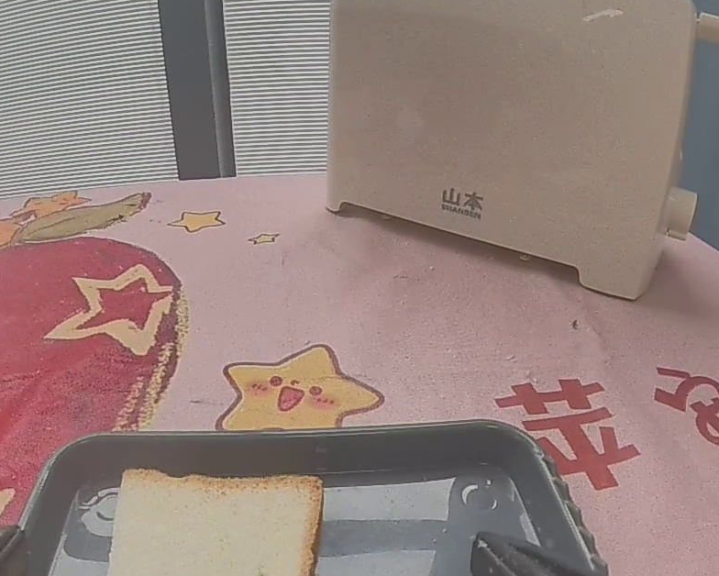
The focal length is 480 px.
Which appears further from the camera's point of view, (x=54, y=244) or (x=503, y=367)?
(x=54, y=244)

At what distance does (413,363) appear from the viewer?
203 mm

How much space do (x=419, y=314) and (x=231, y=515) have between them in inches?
5.58

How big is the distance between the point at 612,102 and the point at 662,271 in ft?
0.410

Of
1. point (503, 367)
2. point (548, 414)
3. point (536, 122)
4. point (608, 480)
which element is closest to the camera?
point (608, 480)

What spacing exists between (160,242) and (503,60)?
238 mm

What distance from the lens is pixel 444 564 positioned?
12.2 cm

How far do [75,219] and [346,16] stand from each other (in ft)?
0.846

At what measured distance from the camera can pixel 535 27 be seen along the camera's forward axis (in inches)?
9.23

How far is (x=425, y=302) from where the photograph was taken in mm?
247

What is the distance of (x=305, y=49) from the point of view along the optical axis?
2.410ft

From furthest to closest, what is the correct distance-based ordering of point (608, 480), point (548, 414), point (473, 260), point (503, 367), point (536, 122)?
1. point (473, 260)
2. point (536, 122)
3. point (503, 367)
4. point (548, 414)
5. point (608, 480)

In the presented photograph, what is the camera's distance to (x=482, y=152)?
277 mm

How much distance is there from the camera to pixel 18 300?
0.746 ft

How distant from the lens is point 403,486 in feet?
0.473

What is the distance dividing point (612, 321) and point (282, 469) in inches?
7.34

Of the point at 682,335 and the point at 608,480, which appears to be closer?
the point at 608,480

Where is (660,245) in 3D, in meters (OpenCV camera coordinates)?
(0.174, -0.025, 0.260)

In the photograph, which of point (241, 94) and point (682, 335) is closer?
point (682, 335)

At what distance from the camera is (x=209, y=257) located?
282 mm

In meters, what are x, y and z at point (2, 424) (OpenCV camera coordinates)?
(-0.136, 0.054, 0.148)

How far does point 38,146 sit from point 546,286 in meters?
0.888

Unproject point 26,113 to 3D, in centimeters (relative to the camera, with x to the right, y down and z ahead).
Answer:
(-59.8, -33.5, 71.4)
